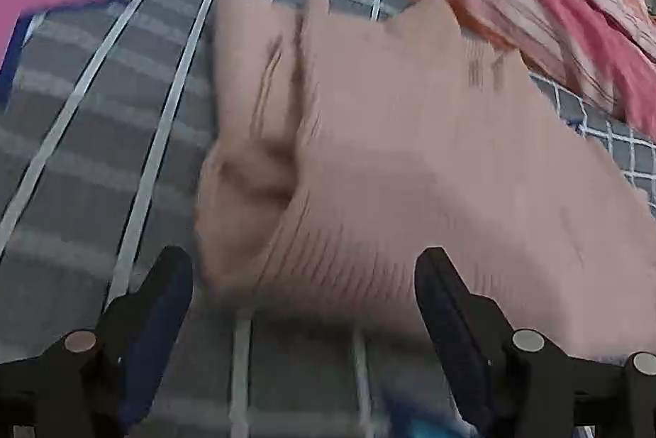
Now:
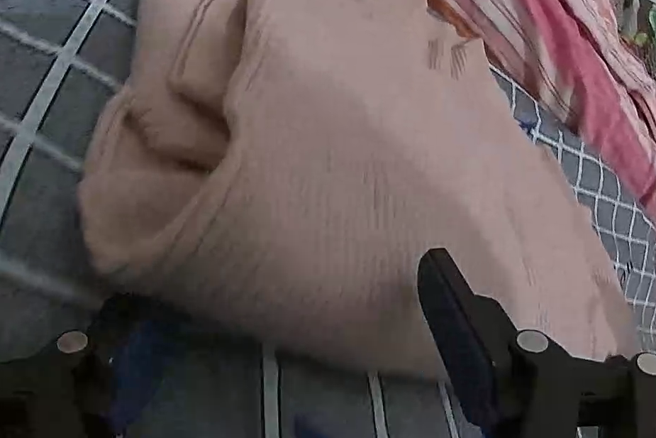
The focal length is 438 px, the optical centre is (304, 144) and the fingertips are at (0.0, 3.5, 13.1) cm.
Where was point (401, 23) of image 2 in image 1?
[440, 52]
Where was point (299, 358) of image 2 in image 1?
[385, 336]
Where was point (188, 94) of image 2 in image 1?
[269, 143]
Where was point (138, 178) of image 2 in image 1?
[238, 215]
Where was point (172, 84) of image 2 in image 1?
[255, 137]
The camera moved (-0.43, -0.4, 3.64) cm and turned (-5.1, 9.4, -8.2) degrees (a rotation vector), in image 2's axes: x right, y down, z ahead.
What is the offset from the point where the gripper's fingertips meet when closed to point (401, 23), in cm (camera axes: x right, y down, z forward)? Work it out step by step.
In image 1: (440, 52)
Lens distortion: too large to triangulate
Estimated depth ≈ 23.0 cm
Right of the camera ≈ 5.3 cm
Down from the camera ≈ -6.7 cm
Offset = (right, down, depth) - fingertips = (5.3, -6.7, 23.0) - (0.0, 3.5, 13.1) = (5.3, -10.2, 9.9) cm
Between the fingers? no
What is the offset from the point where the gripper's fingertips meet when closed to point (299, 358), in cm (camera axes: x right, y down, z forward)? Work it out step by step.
In image 1: (385, 336)
Lens distortion: noticeable, but triangulation still works here
Without the rotation = (385, 336) rotated by (5.1, -9.4, 8.2) degrees = (287, 293)
Shift in y = 293 - 358 = -65 px
Pixels from centre = 293 - 144 = 149 px
Depth = (focal length · move down - pixels from centre · move ahead) / shift = (438 · (-0.4) - 149 · 3.64) / (-65) = (-175.2 - 542.36) / (-65) = -717.56 / (-65) = 11.0 cm
Right of the camera ≈ -0.1 cm
Down from the camera ≈ 5.9 cm
Offset = (right, down, depth) - fingertips = (-0.1, 5.9, 11.0) - (0.0, 3.5, 13.1) = (-0.1, 2.4, -2.1) cm
Between the fingers? maybe
